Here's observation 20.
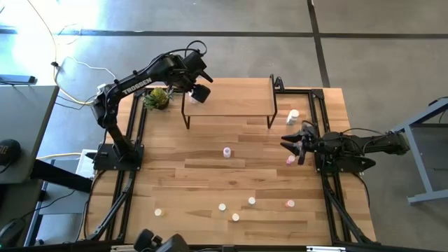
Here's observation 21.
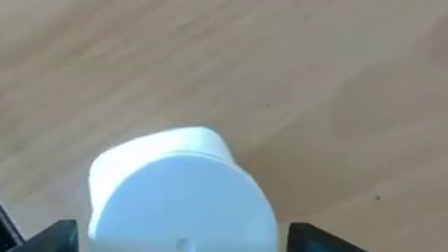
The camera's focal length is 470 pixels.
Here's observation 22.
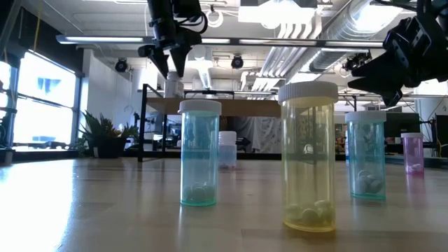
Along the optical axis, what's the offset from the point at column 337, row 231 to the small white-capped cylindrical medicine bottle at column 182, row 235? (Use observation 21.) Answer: -9.0 centimeters
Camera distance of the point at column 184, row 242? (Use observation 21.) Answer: 9.4 centimeters
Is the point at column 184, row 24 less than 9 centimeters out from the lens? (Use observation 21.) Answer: no
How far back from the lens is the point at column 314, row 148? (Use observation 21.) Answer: 18.4 centimeters
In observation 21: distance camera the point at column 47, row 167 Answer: 17.0 centimeters
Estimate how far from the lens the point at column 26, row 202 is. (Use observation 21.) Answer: 16.8 centimeters
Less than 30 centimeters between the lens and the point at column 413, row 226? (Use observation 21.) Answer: yes
